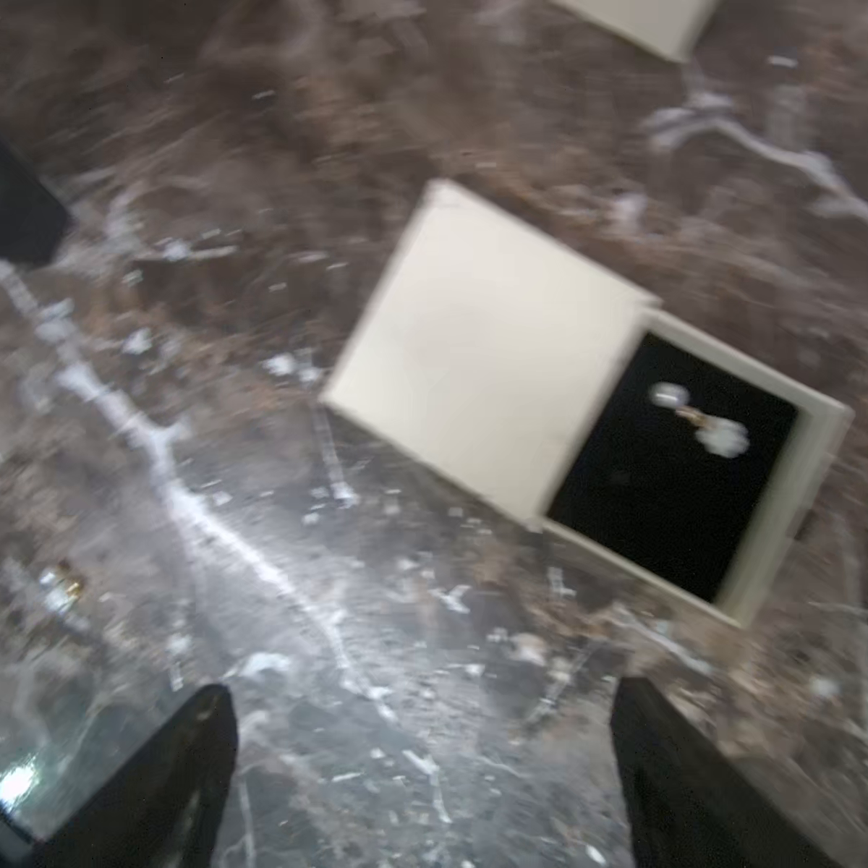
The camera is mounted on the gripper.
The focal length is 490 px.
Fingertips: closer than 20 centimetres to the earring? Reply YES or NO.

YES.

